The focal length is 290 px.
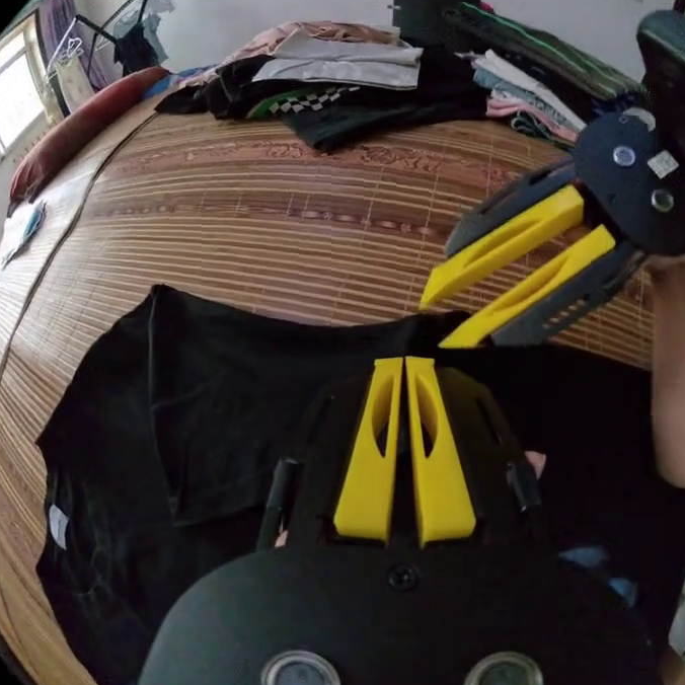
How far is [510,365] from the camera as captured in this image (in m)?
0.329

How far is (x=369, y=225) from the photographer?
43.7cm

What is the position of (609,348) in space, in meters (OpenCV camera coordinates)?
(0.422, 0.002, 0.321)

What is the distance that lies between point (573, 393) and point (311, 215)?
1.625 feet

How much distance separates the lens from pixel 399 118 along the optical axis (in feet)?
1.585

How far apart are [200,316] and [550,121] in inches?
33.90

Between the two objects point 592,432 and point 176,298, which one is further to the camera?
point 176,298

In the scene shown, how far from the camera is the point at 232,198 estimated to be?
0.503 m

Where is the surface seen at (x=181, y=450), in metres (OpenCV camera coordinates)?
(-0.220, 0.136, 0.339)

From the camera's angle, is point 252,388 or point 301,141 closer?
point 252,388

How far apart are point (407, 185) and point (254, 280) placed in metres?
0.294

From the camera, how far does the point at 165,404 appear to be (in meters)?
0.354

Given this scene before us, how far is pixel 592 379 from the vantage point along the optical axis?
0.308 meters

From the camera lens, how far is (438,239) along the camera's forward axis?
1.342 ft

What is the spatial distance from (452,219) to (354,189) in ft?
0.568

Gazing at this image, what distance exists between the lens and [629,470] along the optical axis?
253mm

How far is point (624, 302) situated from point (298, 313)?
1.830 feet

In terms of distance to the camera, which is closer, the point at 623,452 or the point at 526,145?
the point at 623,452

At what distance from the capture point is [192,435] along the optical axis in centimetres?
34.5

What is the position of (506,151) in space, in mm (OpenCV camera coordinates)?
(310, -402, 444)

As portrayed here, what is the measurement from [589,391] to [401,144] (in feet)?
1.790
